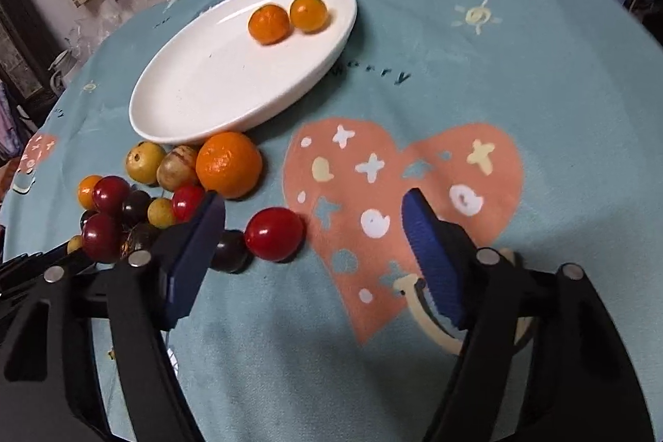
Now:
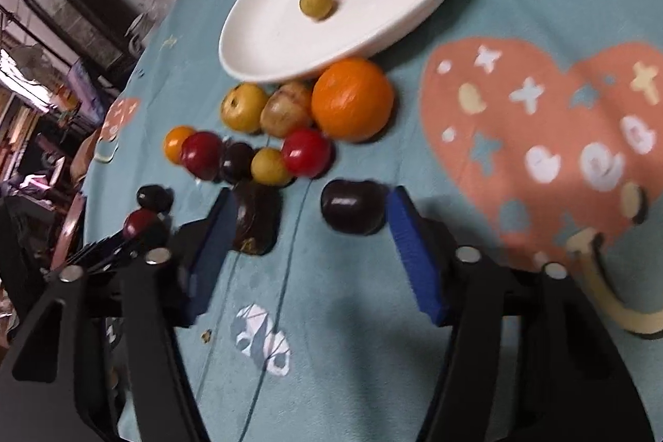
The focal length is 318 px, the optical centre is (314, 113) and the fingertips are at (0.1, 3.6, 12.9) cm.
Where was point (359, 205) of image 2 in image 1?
[227, 248]
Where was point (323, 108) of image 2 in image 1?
[203, 170]
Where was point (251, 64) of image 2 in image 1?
[154, 125]
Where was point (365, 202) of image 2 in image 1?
[231, 247]
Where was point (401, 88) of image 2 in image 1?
[270, 157]
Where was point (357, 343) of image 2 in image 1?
[229, 357]
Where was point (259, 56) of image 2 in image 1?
[161, 118]
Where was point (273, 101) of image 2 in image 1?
[167, 160]
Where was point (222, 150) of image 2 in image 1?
[126, 196]
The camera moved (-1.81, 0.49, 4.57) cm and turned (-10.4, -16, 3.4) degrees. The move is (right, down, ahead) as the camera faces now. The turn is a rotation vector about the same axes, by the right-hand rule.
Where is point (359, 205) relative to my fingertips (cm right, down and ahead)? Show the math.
Match in image 1: (227, 248)
Lens distortion: too large to triangulate
Depth ≈ 13.8 cm
Right of the camera = (x − centre x) × depth / focal length = (359 − 314) × 13.8 / 318 = 2.0 cm
Down from the camera = (y − centre y) × depth / focal length = (205 − 113) × 13.8 / 318 = 4.0 cm
From the fingertips = (right, down, depth) − fingertips = (2.0, 4.0, 13.8) − (0.1, 3.6, 12.9) = (1.9, 0.4, 0.9) cm
If I closed now, would that point be between the fingertips? maybe
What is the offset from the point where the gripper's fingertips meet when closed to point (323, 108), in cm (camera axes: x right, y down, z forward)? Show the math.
Match in image 1: (203, 170)
Lens distortion: too large to triangulate
Depth ≈ 17.0 cm
Right of the camera = (x − centre x) × depth / focal length = (323 − 314) × 17.0 / 318 = 0.5 cm
Down from the camera = (y − centre y) × depth / focal length = (108 − 113) × 17.0 / 318 = -0.3 cm
From the fingertips = (right, down, depth) − fingertips = (0.5, -0.3, 17.0) − (0.1, 3.6, 12.9) = (0.4, -3.9, 4.1) cm
If I closed now, would that point be between the fingertips? no
